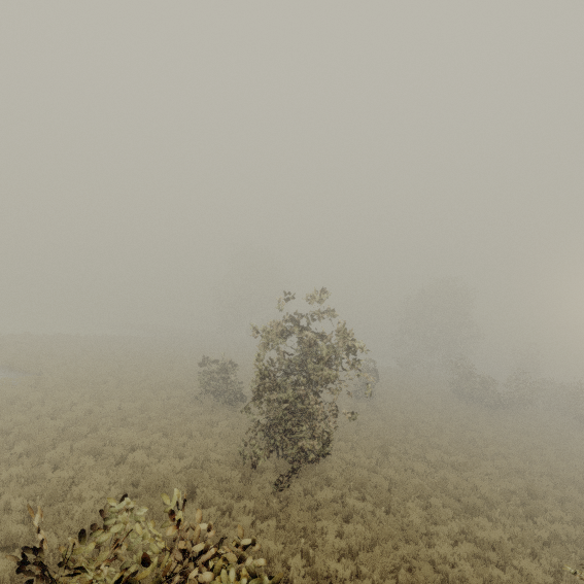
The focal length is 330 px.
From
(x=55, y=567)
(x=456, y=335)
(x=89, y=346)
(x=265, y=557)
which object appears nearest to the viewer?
(x=55, y=567)

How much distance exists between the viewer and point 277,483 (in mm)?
9960

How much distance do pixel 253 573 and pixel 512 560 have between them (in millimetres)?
9189

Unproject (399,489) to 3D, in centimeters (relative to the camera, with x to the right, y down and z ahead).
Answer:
(407, 756, 1255)

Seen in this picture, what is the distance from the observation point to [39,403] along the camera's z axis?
15.7 metres

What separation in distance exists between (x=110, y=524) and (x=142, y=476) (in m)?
7.80

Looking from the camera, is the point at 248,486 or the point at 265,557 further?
the point at 248,486

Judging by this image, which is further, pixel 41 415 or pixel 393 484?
pixel 41 415

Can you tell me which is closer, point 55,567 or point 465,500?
point 55,567

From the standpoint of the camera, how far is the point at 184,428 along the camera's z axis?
1481 cm

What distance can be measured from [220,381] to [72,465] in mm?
9923

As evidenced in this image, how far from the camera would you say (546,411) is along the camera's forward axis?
109 ft

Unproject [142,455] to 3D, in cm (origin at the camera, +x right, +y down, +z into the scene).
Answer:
(-513, 567, 1139)

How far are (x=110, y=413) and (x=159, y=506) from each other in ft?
28.3

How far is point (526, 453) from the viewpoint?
1915 centimetres

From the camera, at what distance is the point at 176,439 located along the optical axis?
1361 centimetres

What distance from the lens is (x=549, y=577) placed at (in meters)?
8.76

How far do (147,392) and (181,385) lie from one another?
3.15m

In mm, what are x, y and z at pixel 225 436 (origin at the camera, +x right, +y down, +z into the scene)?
(-3057, 6635, 15109)

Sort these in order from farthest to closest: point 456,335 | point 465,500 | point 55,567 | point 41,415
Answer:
point 456,335, point 41,415, point 465,500, point 55,567

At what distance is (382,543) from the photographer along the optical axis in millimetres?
9100
